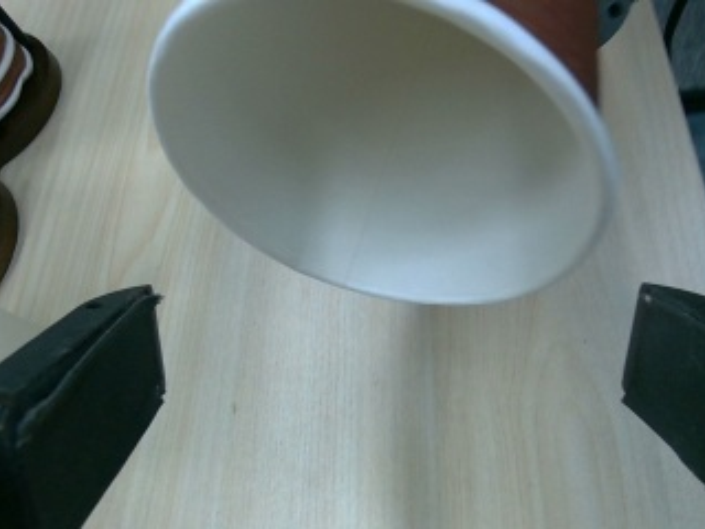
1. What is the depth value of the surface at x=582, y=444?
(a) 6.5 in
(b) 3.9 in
a
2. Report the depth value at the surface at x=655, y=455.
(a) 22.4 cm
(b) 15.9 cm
b
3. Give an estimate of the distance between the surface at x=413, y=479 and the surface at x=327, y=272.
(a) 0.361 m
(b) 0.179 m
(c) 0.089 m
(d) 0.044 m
c
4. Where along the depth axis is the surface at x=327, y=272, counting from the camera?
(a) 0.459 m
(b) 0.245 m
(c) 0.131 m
c
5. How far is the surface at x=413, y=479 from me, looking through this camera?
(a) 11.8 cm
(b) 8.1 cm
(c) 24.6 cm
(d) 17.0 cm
d
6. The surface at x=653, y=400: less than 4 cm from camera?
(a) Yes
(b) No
b
